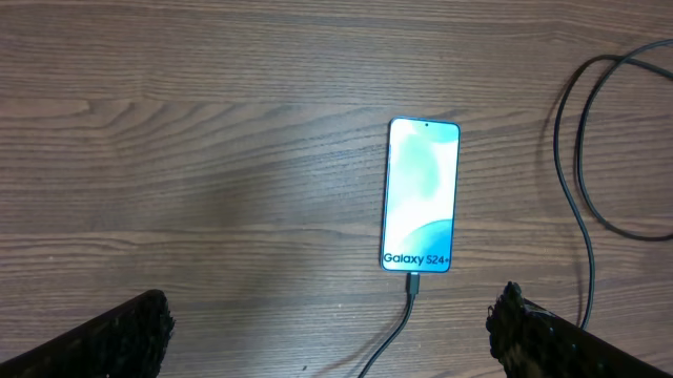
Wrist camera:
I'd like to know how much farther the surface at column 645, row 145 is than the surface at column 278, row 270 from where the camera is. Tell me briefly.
Estimated 0.061 meters.
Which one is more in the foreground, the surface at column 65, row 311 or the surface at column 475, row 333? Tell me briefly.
The surface at column 65, row 311 is nearer the lens.
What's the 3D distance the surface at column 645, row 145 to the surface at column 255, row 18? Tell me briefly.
It's about 0.466 meters.
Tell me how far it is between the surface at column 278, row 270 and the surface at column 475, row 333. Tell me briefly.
0.226 meters
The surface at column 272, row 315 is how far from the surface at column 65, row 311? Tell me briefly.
roughly 0.189 meters
